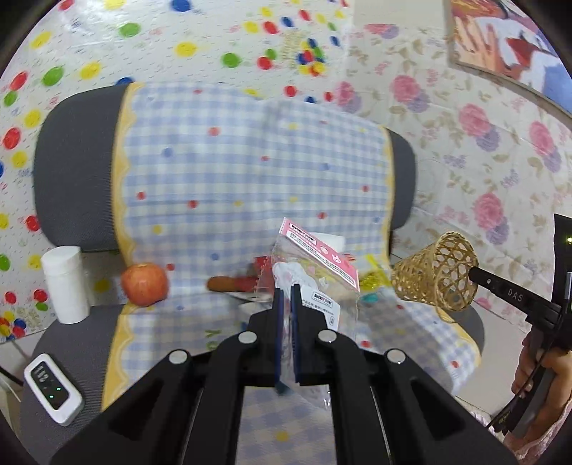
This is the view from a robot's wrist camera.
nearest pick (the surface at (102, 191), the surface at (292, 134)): surface at (102, 191)
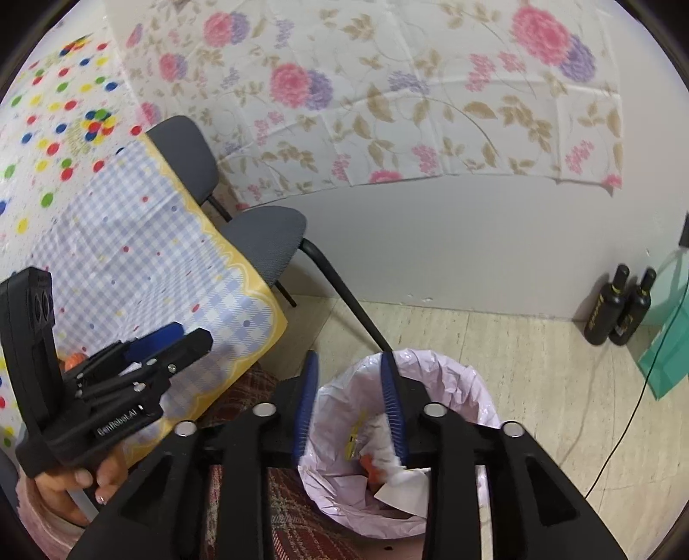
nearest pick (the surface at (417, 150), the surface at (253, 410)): surface at (253, 410)
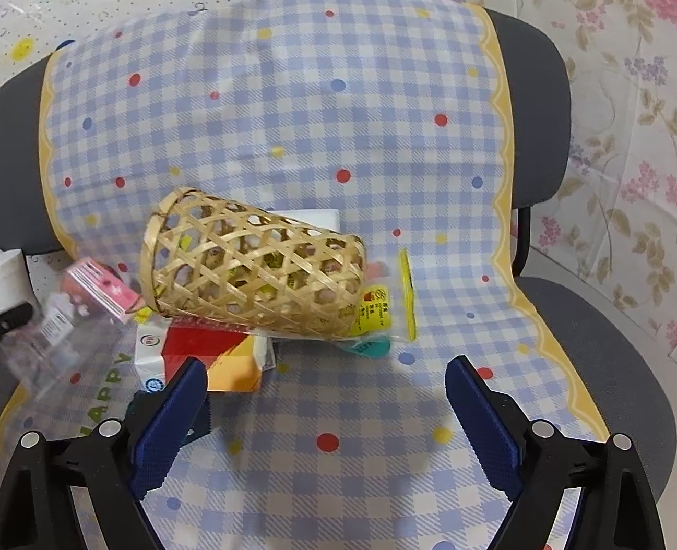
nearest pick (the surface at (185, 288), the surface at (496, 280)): surface at (185, 288)
